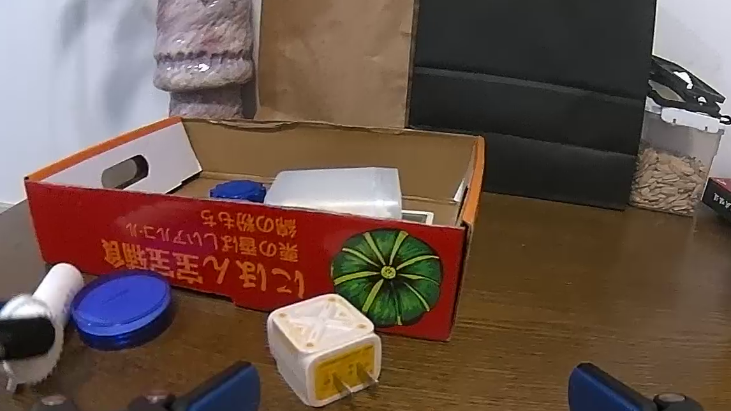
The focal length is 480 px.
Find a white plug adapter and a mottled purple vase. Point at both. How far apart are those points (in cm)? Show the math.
White plug adapter: at (323, 348), depth: about 20.0 cm
Mottled purple vase: at (203, 43), depth: about 48.2 cm
Offset across the image: about 36.0 cm
Depth offset = 48.2 - 20.0 = 28.2 cm
Total distance = sqrt(offset across the image^2 + depth offset^2) = sqrt(36.0^2 + 28.2^2) = 45.7 cm
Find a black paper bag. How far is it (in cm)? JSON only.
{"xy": [533, 48], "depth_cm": 45.0}
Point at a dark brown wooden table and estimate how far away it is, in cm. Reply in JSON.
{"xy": [575, 323], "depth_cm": 28.9}
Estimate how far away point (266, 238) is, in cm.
24.7
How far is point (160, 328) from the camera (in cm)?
24.3
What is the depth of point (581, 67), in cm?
44.8
